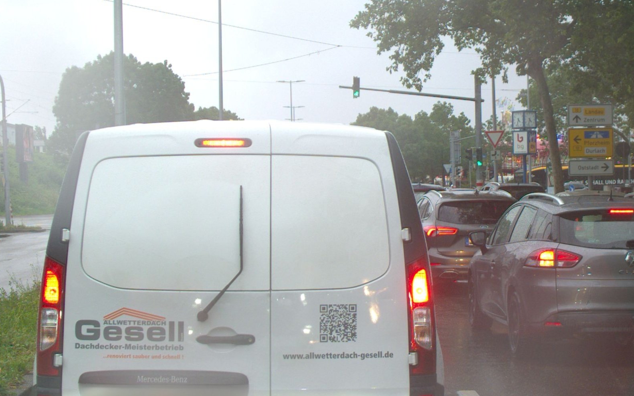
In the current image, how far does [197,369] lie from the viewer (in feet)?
18.0

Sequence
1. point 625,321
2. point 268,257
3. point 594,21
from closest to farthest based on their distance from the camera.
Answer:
point 268,257
point 625,321
point 594,21

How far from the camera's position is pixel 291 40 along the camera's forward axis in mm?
5469

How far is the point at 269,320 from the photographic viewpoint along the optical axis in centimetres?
547

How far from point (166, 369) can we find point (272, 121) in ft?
3.54

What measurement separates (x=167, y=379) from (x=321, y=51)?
1453mm

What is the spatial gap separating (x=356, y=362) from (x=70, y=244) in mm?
1245

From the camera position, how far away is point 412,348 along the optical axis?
18.1ft

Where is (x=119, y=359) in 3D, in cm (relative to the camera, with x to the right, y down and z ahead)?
(-79, 64, 548)

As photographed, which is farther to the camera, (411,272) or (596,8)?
(596,8)

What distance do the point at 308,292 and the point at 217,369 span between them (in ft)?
1.56

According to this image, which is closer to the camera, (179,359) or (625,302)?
(179,359)

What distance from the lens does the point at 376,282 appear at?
551 centimetres

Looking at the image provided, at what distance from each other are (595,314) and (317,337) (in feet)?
20.7

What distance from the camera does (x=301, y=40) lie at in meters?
5.48

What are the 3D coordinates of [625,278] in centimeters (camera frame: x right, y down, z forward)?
(256, 67, 1136)

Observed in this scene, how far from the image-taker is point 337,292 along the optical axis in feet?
18.0

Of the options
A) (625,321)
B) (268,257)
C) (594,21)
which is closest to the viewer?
(268,257)

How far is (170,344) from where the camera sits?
5.50m

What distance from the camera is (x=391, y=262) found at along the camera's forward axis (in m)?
5.51

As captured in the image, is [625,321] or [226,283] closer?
[226,283]

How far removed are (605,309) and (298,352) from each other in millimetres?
6360

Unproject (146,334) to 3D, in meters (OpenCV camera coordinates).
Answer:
(-0.68, 0.54, 5.46)
